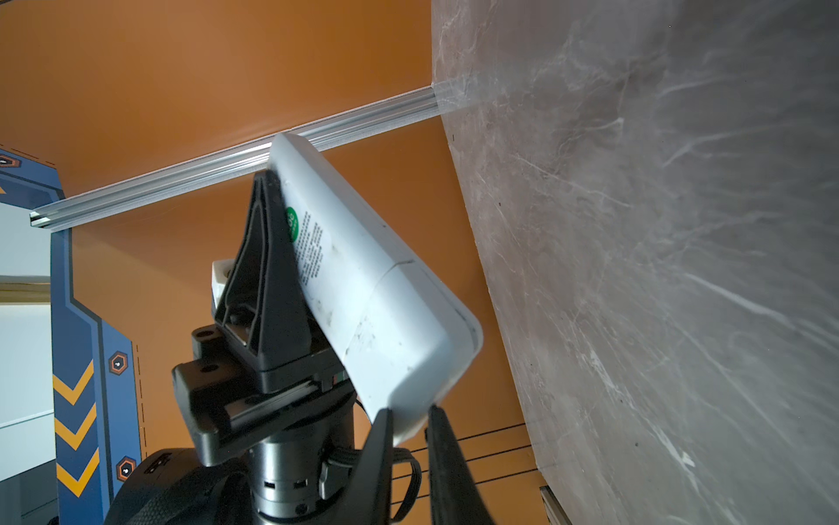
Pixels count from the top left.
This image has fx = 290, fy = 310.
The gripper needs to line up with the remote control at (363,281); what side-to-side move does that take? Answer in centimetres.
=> 1.4 centimetres to the left.
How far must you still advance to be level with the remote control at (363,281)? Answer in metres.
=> Around 0.025 metres.
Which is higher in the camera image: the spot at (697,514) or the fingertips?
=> The fingertips.
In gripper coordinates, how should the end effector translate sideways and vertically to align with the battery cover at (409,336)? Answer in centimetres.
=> 0.1 centimetres to the right, 2.7 centimetres up.
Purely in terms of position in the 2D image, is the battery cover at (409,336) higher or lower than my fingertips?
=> Higher.
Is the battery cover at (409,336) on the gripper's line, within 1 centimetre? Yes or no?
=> No.
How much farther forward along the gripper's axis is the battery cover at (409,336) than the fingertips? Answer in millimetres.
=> Around 8 millimetres.
